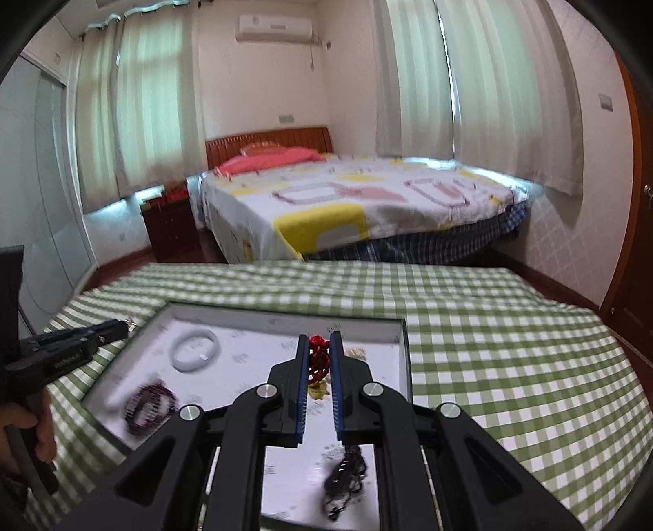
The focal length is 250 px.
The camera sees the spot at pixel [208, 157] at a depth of two hundred four centimetres.
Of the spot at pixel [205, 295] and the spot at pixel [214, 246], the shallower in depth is the spot at pixel [205, 295].
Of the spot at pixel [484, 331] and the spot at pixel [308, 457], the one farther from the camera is the spot at pixel [484, 331].
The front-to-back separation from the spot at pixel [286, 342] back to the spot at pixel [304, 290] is eight centimetres.
